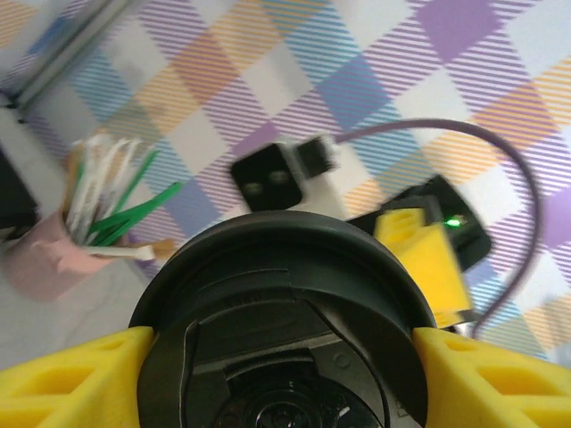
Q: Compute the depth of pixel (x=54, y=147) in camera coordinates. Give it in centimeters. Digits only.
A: 64.9
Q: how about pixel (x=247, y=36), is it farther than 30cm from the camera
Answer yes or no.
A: Yes.
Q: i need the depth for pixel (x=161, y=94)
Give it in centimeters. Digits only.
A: 60.5
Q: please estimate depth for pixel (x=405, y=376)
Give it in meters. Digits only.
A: 0.076
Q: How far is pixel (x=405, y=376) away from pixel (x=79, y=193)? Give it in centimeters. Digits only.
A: 40.7
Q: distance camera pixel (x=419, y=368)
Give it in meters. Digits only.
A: 0.077
